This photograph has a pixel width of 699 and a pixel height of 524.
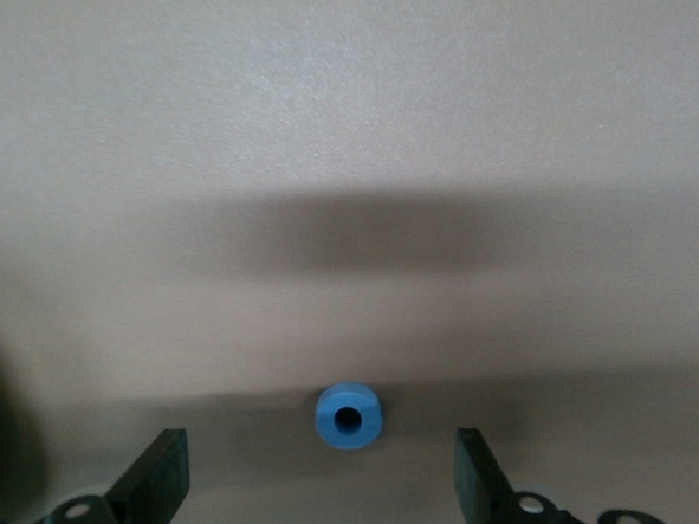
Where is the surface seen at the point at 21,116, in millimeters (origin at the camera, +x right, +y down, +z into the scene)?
(-114, -51, 159)

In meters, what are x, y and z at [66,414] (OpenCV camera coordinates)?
(-0.113, 0.061, 0.181)

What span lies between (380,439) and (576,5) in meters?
0.170

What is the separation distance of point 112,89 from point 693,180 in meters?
0.204

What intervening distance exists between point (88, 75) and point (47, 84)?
0.58 inches

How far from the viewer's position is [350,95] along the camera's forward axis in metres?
0.156

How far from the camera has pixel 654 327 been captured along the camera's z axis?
0.558 ft

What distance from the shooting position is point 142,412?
0.593ft

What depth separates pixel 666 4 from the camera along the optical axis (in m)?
0.148

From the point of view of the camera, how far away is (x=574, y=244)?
16.4 centimetres

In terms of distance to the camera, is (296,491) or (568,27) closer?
(568,27)

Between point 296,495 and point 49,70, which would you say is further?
point 296,495

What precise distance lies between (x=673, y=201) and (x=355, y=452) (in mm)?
151

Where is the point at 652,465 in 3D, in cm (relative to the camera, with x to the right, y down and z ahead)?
(12.2, 8.2, 18.2)

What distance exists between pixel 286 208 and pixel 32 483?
0.156 metres

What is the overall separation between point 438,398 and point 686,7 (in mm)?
158

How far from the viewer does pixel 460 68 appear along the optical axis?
15.3cm

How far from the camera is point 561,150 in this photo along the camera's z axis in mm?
158

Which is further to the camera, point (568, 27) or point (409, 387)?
point (409, 387)

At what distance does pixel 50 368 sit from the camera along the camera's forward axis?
17.7 cm

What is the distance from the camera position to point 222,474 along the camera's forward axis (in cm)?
18.6
